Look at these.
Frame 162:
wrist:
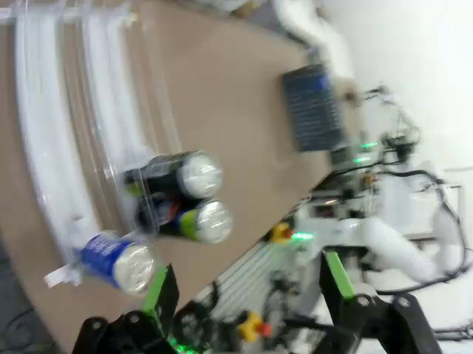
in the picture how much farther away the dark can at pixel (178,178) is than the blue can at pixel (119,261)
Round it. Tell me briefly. Looks like 7cm.
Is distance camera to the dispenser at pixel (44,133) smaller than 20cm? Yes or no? no
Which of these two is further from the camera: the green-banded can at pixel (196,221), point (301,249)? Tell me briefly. Point (301,249), it's more distant.
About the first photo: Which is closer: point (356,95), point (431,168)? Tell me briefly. That's point (431,168).
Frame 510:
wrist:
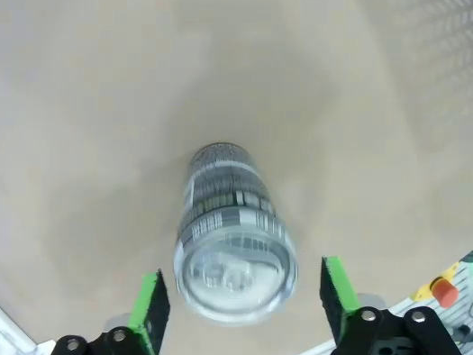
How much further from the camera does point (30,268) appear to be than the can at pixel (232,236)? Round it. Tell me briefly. Close to 15cm.
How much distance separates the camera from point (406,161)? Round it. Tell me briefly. It's roughly 28cm from the lens.
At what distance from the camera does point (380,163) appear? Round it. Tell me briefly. Around 28cm.
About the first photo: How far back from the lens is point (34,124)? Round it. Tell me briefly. I'd say 26cm.
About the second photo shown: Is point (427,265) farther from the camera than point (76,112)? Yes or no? yes
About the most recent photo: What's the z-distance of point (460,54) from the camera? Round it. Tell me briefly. Around 25cm.
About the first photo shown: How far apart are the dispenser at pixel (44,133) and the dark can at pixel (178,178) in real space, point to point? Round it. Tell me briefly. They're about 19cm apart.
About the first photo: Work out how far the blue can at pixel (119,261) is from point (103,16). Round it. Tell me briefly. Roughly 39cm in a straight line.
